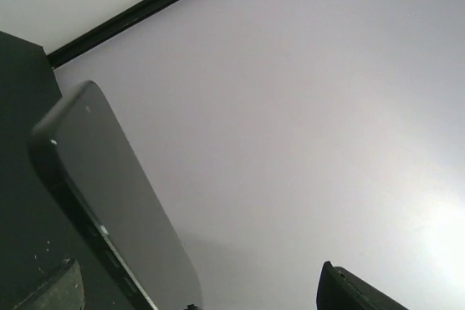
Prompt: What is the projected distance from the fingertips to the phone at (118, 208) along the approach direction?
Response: 31 mm

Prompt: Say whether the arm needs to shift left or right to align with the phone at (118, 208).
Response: left

